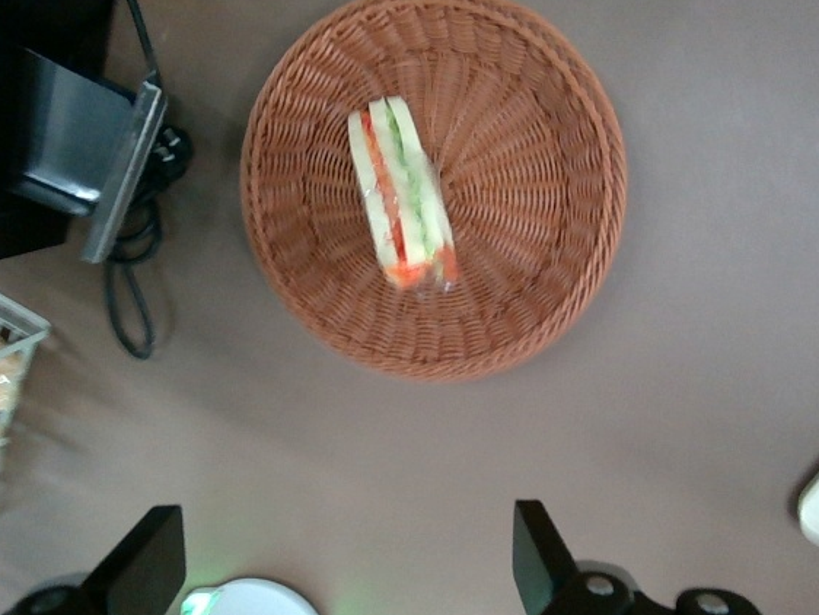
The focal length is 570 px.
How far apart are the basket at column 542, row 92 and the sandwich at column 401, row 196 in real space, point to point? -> Approximately 14 centimetres.
